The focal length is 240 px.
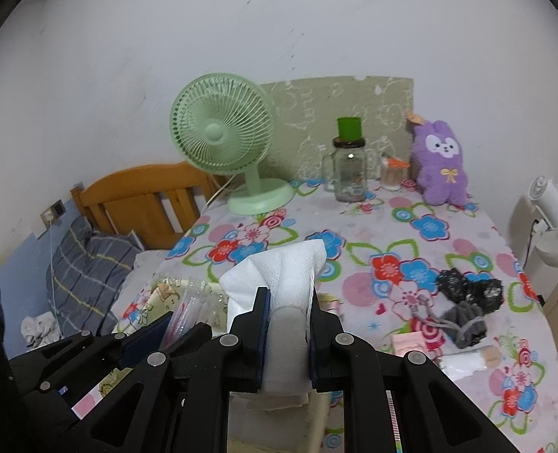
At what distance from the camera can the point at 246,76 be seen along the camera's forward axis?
53.2 centimetres

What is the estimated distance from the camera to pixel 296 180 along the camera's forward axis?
0.67 metres

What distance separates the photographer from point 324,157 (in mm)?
621

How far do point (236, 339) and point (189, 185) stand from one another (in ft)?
2.39

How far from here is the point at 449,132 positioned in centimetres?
44.2

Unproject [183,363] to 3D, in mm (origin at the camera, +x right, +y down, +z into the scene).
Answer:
(-34, 48, 68)

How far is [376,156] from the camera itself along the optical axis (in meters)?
0.58

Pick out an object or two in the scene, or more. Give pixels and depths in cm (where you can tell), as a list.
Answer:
- white packet [466, 360]: 16.4 cm
- grey drawstring pouch [465, 322]: 19.2 cm
- bench [363, 225]: 44.0 cm
- glass jar [349, 170]
- crumpled black bag [470, 285]: 23.5 cm

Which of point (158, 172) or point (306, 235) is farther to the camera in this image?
point (158, 172)

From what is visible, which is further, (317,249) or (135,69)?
(135,69)

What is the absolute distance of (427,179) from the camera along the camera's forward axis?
0.45 m

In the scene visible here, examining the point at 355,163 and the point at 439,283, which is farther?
the point at 355,163

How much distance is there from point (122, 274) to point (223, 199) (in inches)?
20.12

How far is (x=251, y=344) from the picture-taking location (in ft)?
0.25

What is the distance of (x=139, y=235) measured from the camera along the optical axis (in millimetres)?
934

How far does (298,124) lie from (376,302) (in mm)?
485

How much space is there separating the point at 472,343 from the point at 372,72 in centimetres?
58.8

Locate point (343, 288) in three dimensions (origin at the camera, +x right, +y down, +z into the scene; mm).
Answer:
(92, 89, 321)
